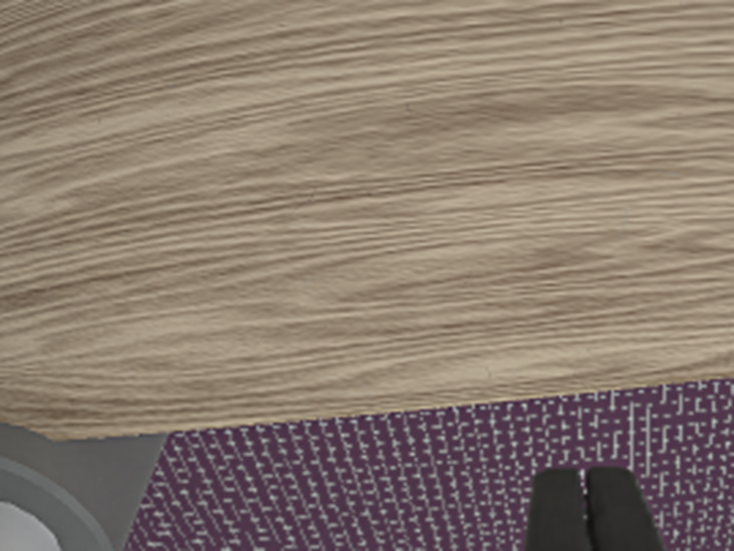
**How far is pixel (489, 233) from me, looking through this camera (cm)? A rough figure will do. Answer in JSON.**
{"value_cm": 22}

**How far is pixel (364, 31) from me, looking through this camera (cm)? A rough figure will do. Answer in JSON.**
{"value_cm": 20}

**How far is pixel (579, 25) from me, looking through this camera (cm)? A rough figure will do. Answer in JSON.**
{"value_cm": 19}

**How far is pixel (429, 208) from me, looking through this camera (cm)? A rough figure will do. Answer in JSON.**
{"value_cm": 22}

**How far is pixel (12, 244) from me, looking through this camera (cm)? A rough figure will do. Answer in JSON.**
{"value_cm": 24}

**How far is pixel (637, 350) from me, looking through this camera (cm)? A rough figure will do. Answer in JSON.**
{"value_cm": 24}

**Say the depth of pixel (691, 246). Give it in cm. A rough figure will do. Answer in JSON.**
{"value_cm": 21}

